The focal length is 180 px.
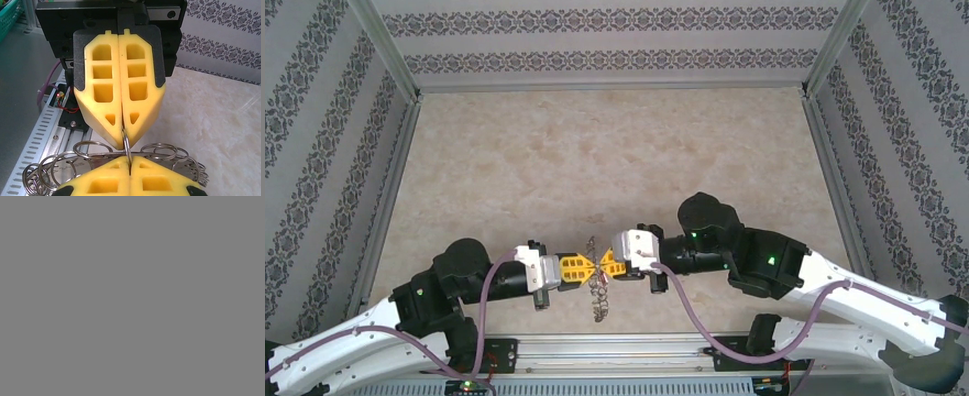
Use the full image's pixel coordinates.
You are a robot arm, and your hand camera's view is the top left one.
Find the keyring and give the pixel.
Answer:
(126, 144)

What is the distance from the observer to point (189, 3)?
1.921 feet

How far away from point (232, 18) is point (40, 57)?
0.65m

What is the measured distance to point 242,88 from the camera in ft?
2.29

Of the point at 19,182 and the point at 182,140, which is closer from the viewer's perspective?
the point at 19,182

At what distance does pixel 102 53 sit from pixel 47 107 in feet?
1.28

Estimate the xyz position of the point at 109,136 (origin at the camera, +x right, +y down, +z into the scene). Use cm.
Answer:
(-1.1, 2.0, 9.4)

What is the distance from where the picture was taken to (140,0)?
127 millimetres

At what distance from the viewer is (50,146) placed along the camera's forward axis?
0.38 m

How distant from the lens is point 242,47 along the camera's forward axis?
2.273 feet

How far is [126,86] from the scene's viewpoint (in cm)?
9.6

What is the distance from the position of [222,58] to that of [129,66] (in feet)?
2.47

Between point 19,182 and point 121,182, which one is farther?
point 19,182

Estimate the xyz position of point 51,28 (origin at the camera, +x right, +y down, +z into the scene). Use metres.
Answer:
(-0.053, -0.046, 0.120)

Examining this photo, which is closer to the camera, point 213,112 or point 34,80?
point 34,80

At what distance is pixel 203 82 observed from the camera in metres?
0.67

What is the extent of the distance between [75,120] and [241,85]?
648 millimetres

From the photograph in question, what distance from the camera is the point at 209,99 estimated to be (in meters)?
0.61
